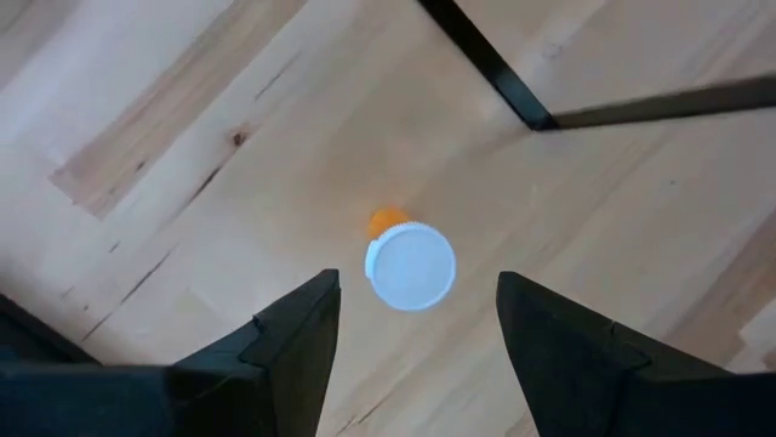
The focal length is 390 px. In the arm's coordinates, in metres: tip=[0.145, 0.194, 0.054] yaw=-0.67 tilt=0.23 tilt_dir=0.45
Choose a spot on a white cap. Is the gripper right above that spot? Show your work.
White cap: pixel (410, 255)
Spot straight below the gripper: (422, 283)
Offset right in the image ≈ -0.004 m
Offset up in the image ≈ 0.008 m
Image right, in the arm's axes = (cos(yaw), sin(yaw)) = (cos(-0.67), sin(-0.67)) = (0.784, -0.621)
Image up, in the arm's axes = (-sin(yaw), cos(yaw)) = (0.621, 0.784)
Move = offset right * image right + offset up * image up = -0.004 * (0.784, -0.621) + 0.008 * (0.621, 0.784) = (0.002, 0.009) m
Goal = tip + move = (0.145, 0.194) + (0.002, 0.009) = (0.147, 0.203) m
Distance to move = sqrt(0.002^2 + 0.009^2) = 0.009 m
Lined up (within 0.02 m)? 0.009 < 0.02, so yes
